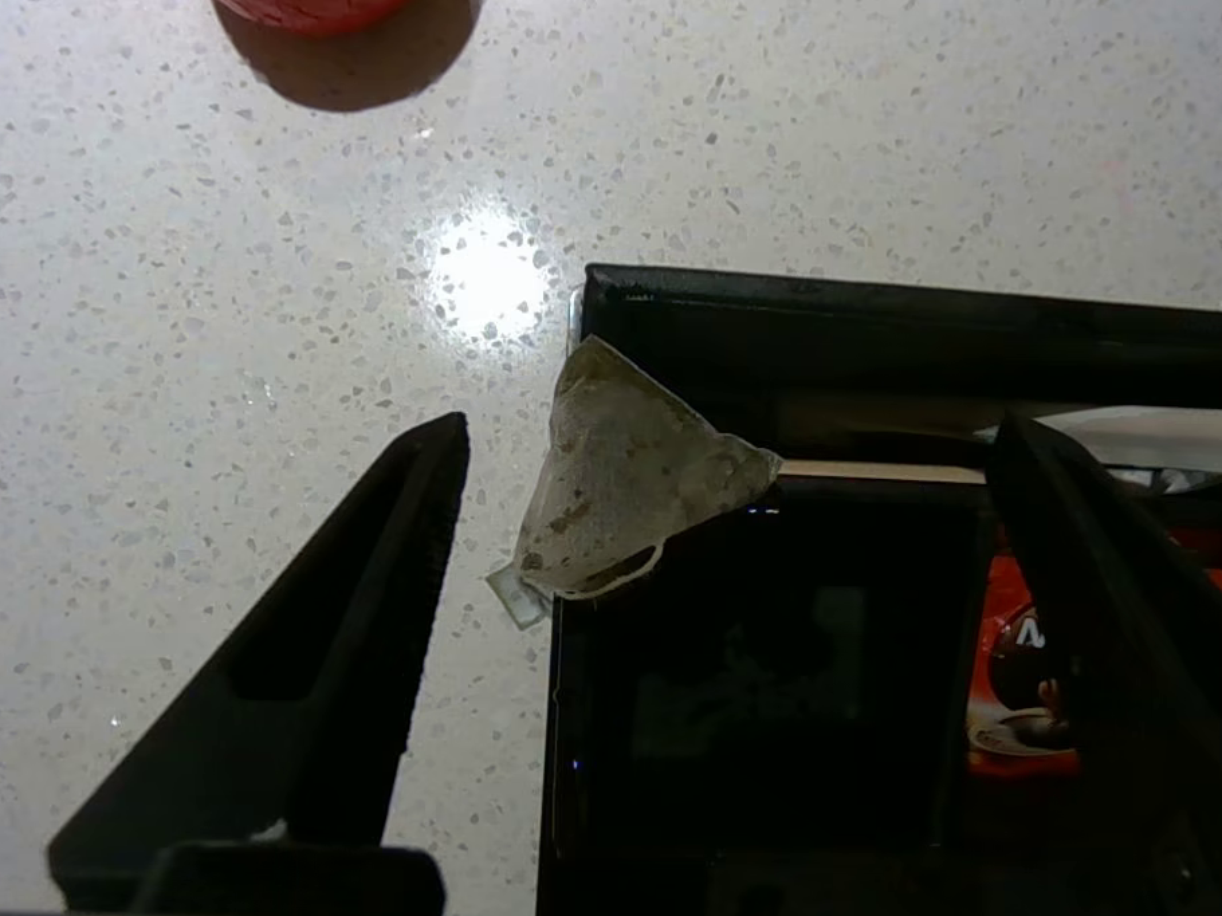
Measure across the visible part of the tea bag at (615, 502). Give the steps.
Physical size ≈ 3.8 cm
Endpoints: (556, 593), (682, 402)
Size in pixels = √((682 - 556)² + (593 - 402)²) = 229 px
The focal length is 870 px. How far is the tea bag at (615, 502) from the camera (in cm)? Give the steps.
Depth = focal length × physical size / size in pixels = 870 × 3.8 / 229 = 14.4 cm
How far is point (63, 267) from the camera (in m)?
0.23
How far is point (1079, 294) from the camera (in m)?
0.26
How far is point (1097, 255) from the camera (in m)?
0.25
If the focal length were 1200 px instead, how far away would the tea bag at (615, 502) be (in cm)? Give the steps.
Depth = focal length × physical size / size in pixels = 1200 × 3.8 / 229 = 19.9 cm
